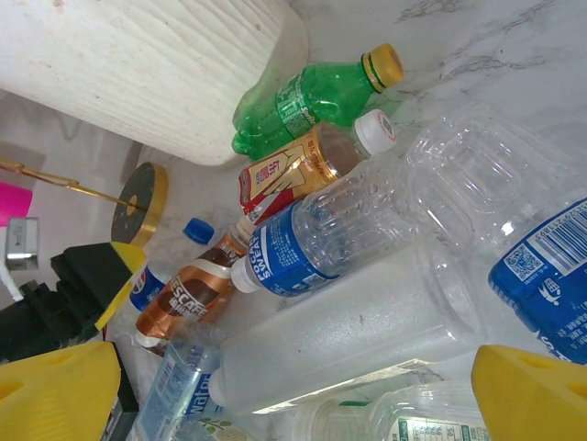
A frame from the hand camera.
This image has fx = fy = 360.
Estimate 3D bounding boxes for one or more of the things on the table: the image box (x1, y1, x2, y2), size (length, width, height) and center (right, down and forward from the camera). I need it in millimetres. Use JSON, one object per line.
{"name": "frosted plastic bottle", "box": [210, 238, 486, 414], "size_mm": [200, 56, 56], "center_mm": [22, 86, 233]}

